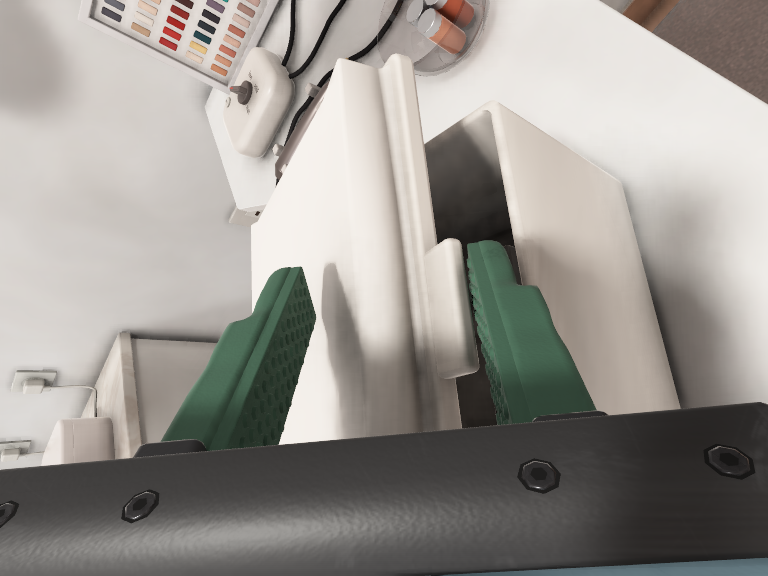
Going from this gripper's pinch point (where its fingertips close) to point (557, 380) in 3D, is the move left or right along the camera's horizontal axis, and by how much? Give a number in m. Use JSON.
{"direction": "right", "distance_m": 0.030}

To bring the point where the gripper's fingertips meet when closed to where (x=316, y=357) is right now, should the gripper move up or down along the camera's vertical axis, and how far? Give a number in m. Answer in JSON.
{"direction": "down", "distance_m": 0.027}

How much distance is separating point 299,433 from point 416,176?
10.9cm

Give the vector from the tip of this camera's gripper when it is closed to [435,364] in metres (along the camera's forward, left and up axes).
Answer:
(-0.010, -0.014, -0.025)

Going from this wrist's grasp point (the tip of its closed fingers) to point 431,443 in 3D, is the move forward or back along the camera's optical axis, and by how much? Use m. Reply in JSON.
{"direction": "back", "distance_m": 0.089}

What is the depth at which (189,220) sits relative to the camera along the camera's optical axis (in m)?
1.045

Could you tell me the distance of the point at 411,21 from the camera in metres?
0.386

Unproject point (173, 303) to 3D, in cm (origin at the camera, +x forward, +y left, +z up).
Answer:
(121.1, 52.8, -3.9)

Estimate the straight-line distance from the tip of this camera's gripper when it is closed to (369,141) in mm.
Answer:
50

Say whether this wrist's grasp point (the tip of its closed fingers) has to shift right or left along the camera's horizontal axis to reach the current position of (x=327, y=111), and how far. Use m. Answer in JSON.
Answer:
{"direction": "left", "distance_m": 0.022}

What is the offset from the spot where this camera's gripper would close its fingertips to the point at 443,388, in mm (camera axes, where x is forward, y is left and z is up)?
(-11, -16, -31)

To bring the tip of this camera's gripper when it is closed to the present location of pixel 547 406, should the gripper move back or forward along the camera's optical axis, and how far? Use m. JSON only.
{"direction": "back", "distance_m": 0.071}

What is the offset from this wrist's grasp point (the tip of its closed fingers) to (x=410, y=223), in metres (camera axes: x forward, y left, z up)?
(0.006, -0.007, 0.019)

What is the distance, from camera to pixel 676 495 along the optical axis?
2.03 inches

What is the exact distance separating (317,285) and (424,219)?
0.163 ft

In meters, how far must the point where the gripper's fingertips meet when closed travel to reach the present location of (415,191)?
0.032

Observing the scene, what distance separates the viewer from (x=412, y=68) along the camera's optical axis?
6.95 inches

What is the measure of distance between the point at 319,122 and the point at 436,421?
0.121 metres

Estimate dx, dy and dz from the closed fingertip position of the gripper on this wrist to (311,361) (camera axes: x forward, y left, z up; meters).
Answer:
(0.030, 0.029, -0.030)

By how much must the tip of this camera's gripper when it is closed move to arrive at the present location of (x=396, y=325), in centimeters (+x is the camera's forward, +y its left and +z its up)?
(-0.8, -0.2, -1.3)
